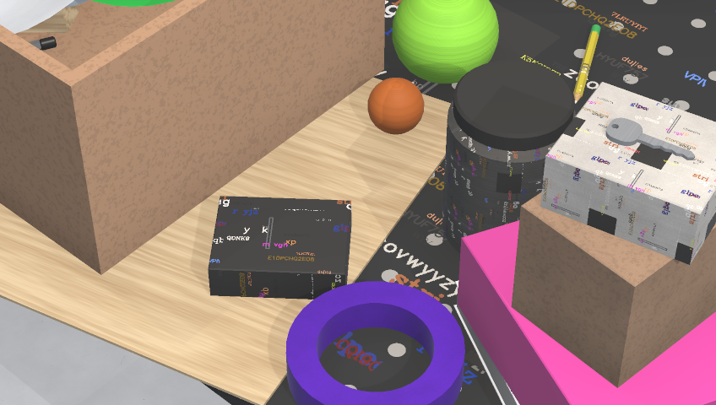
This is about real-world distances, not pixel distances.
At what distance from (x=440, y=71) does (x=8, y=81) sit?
1.122 feet

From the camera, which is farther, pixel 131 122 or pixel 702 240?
pixel 131 122

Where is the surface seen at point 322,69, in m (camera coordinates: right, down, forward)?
(-0.026, -0.100, 1.219)

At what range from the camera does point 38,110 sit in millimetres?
1056

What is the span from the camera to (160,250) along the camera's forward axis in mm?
1143

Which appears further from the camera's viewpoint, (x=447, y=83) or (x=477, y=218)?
(x=447, y=83)

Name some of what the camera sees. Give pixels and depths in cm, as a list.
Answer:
- pencil (586, 62): 128.6 cm

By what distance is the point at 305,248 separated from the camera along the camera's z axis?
1.106 meters

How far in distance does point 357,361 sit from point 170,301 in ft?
0.453

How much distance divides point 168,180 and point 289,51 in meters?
0.131

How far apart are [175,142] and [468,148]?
0.205 metres

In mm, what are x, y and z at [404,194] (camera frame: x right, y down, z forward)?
(34, -6, 1184)

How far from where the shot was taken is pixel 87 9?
1.339 meters

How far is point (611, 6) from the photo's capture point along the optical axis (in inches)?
53.18

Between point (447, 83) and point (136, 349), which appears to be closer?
point (136, 349)

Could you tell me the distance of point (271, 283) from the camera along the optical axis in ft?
3.605

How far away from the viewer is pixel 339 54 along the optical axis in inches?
48.29

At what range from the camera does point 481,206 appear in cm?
109.1
